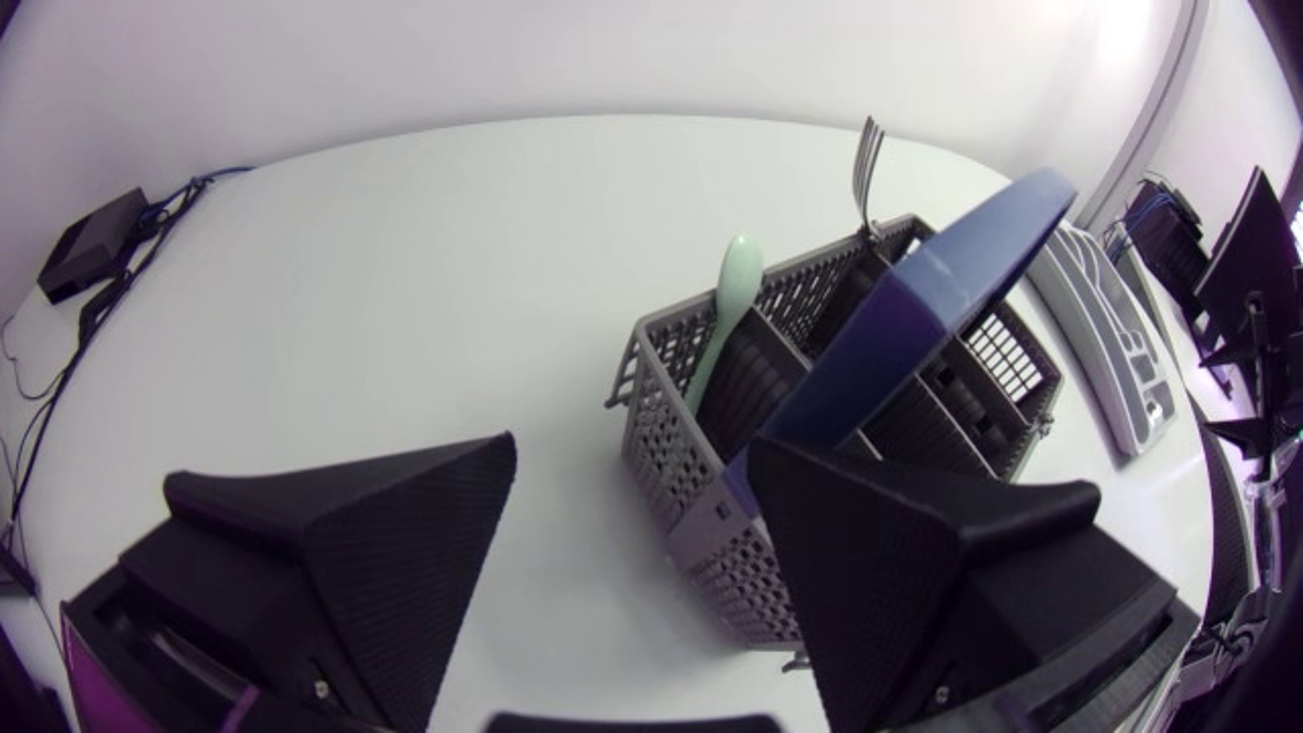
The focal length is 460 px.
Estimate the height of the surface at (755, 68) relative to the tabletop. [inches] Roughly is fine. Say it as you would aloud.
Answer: Three inches
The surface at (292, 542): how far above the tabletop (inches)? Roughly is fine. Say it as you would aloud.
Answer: Eight inches
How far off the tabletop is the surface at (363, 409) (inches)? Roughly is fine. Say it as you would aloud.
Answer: Zero inches
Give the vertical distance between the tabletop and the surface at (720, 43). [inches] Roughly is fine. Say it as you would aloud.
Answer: Four inches
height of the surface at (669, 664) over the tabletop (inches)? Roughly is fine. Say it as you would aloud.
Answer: Zero inches
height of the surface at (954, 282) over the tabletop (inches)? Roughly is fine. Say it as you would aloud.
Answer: Eight inches
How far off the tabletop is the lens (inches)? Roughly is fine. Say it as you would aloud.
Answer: Ten inches
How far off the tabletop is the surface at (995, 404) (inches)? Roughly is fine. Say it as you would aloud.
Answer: Four inches
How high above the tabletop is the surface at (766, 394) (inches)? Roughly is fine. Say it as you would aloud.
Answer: Three inches
